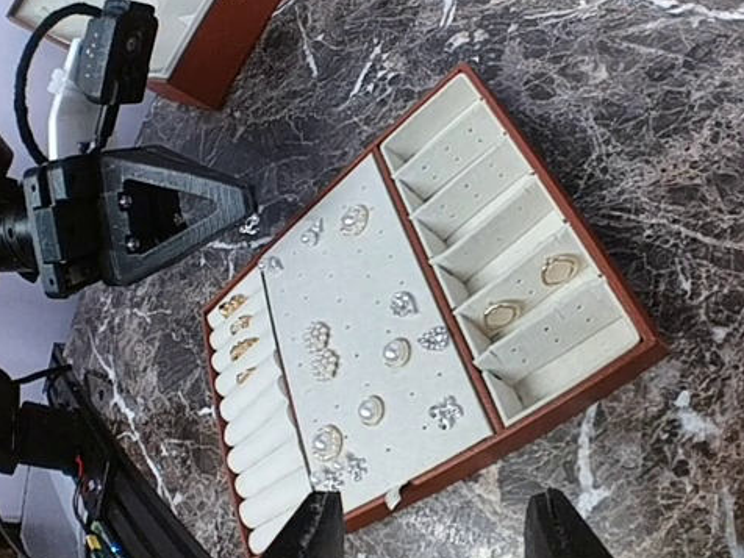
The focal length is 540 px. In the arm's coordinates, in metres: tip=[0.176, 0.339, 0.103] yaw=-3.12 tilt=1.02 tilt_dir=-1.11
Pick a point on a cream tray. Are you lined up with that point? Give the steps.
Cream tray: at (438, 313)
Where the gripper would land, going straight down: (594, 490)
Gap right in the picture: about -0.048 m
Gap up in the picture: about 0.068 m
Picture right, in the arm's axes = (cos(yaw), sin(yaw)) = (cos(-3.12), sin(-3.12)) = (-1.000, -0.022)
Picture up, in the arm's axes = (-sin(yaw), cos(yaw)) = (0.022, -1.000)
Move = gap right * picture right + gap up * picture up = -0.048 * (-1.000, -0.022) + 0.068 * (0.022, -1.000) = (0.049, -0.067) m
New position = tip + move = (0.176, 0.339) + (0.049, -0.067) = (0.225, 0.272) m
Distance to move = sqrt(0.049^2 + (-0.067)^2) = 0.083 m
Lined up (within 0.02 m)? 0.083 >= 0.02, so no
